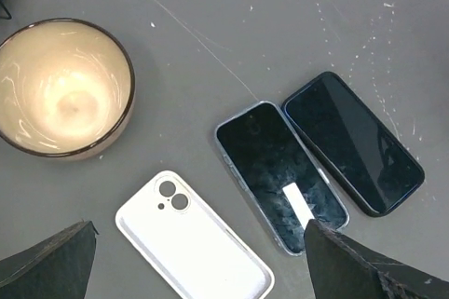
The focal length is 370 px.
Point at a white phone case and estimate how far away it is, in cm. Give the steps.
Location: (214, 271)
Edges: (165, 280), (224, 223)
Apparent size = sqrt((224 - 165)^2 + (280 - 223)^2) = 82 px
Real size: about 7.6 cm
Distance = focal length * real size / apparent size = 370 * 7.6 / 82 = 34.3 cm
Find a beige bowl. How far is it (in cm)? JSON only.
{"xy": [59, 82], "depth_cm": 35.6}
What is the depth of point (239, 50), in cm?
39.7
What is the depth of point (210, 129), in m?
0.37
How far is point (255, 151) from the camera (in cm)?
36.0
